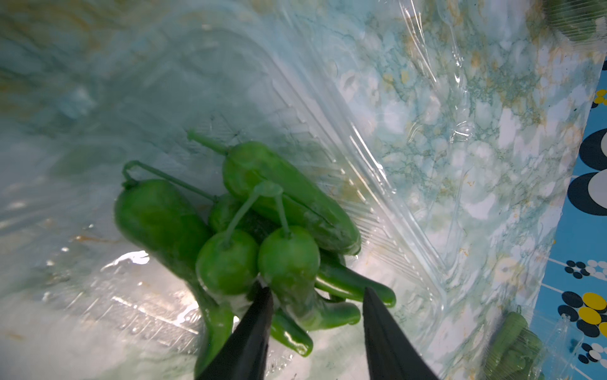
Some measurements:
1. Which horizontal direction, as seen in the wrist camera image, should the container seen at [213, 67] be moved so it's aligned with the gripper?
right
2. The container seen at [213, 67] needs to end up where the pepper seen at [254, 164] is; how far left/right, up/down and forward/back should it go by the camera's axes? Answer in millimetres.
22mm to the right, then 42mm down, then 14mm back
